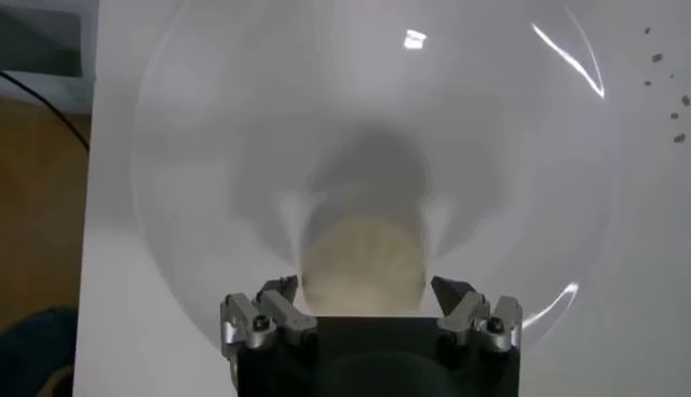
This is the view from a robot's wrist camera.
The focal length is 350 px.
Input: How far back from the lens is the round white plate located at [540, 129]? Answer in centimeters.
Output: 25.8
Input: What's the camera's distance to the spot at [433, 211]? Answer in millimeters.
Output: 256
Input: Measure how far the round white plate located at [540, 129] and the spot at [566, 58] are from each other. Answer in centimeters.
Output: 5.2
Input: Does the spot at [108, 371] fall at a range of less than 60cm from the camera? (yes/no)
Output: yes
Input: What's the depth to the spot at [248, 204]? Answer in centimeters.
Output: 24.3
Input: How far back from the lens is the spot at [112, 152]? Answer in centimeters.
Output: 23.7
